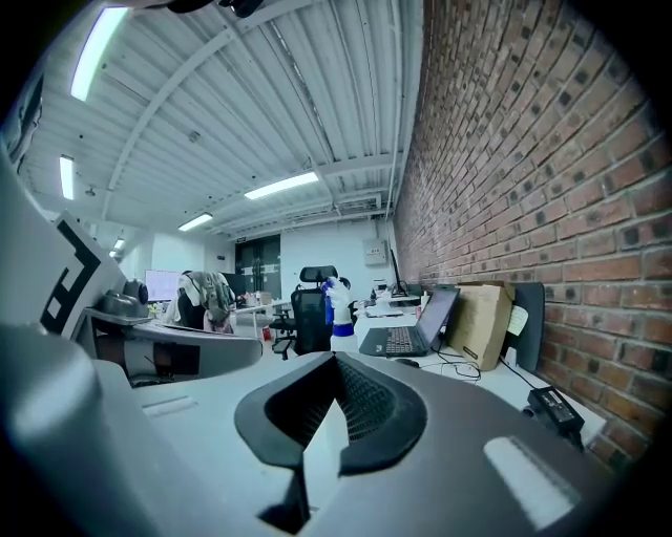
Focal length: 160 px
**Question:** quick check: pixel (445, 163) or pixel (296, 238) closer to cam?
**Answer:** pixel (445, 163)

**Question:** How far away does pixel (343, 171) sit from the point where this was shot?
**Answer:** 202 centimetres

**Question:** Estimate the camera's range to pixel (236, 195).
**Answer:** 238 centimetres

